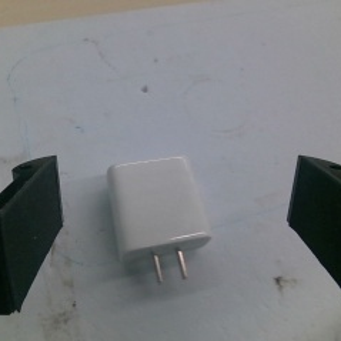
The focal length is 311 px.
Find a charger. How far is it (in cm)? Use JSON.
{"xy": [157, 208], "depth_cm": 15.8}
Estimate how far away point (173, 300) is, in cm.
16.2
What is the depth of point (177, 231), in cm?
15.3
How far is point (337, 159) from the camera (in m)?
0.218
